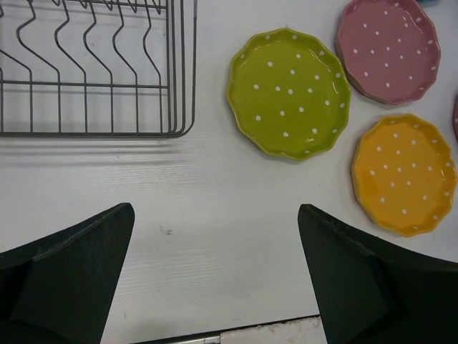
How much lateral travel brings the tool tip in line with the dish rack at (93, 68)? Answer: 16.7 centimeters left.
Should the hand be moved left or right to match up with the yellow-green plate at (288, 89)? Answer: Right.
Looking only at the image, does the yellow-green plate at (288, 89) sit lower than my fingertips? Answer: No.
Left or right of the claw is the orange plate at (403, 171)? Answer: Right.
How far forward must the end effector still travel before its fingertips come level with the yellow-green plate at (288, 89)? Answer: Approximately 28.1 centimeters.
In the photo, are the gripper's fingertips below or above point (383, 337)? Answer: Above.
